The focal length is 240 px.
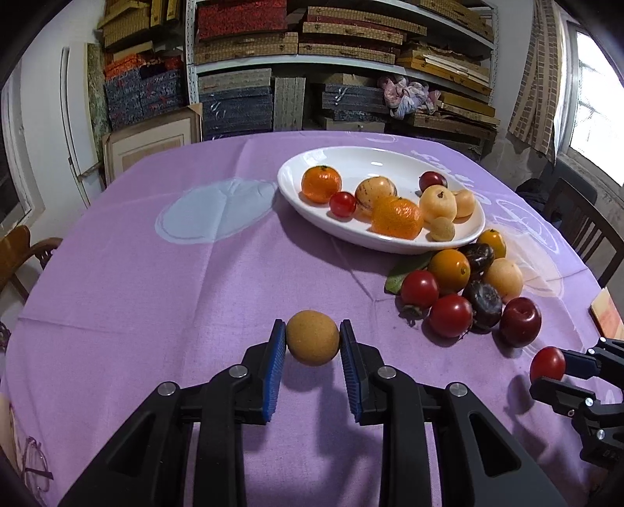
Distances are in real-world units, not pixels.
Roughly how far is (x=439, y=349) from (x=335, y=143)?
487 mm

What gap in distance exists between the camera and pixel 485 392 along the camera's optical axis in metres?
0.120

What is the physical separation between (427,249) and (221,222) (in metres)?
0.213

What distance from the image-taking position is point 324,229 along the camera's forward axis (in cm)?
20.9

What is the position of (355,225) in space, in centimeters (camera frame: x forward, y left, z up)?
(23.8, -4.2, 4.1)

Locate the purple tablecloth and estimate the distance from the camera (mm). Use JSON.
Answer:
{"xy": [156, 293], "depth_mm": 178}

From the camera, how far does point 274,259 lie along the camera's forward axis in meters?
0.211

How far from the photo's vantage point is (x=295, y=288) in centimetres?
18.8

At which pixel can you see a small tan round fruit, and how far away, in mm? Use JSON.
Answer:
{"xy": [312, 337], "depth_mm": 108}

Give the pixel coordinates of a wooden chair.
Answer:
(585, 230)

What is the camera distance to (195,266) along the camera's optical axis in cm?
20.3

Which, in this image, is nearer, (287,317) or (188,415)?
(188,415)

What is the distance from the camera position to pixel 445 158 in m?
0.505

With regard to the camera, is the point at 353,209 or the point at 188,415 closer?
the point at 188,415

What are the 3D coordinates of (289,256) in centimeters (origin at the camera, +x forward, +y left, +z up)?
(21.5, 2.1, 0.8)

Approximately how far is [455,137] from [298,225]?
151.9 centimetres

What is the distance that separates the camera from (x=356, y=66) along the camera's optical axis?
3.057 feet

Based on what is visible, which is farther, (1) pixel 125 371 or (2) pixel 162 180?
(2) pixel 162 180

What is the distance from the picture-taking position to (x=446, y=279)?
0.538 ft

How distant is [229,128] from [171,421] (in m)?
1.382
